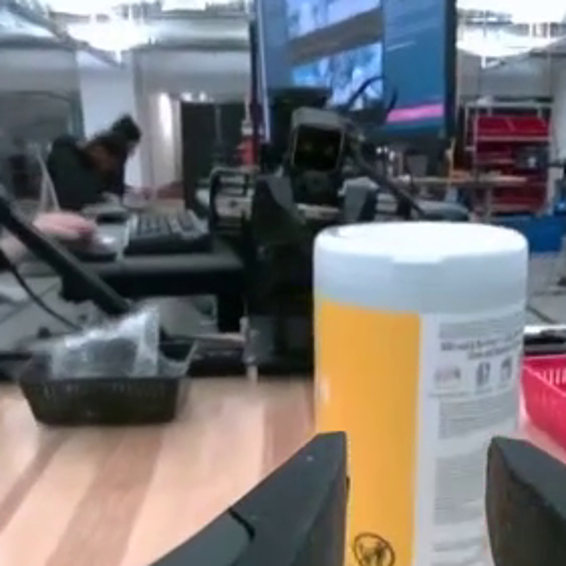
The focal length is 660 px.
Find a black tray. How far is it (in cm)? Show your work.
Location: (79, 401)
Opposite edges: (24, 398), (186, 380)
Size in pixels = √((186 - 24)² + (398 - 380)²) = 163 px
Real size ≈ 14.9 cm
Depth = focal length · real size / size in pixels = 660 · 14.9 / 163 = 60.3 cm
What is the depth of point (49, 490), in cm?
50.2
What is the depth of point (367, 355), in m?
0.303
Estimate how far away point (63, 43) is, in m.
4.473
